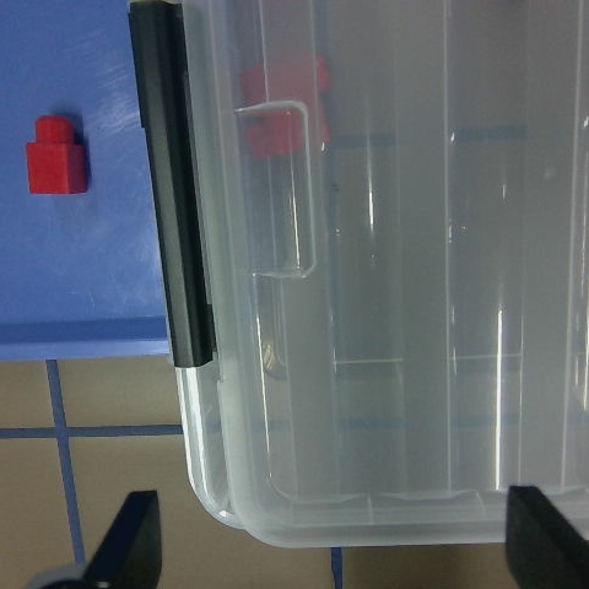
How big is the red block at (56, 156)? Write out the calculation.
Physical span: about 6.0 cm
Opposite edges: (54, 114), (58, 194)
Span in the image = sqrt((58 - 54)^2 + (194 - 114)^2) = 80 px
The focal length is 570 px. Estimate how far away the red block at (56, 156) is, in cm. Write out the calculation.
Distance = focal length * physical span / span in the image = 570 * 6.0 / 80 = 42.8 cm
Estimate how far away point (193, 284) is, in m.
0.289
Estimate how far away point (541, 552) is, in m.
0.124
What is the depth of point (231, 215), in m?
0.288
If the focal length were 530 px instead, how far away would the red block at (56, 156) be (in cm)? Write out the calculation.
Distance = focal length * physical span / span in the image = 530 * 6.0 / 80 = 39.8 cm
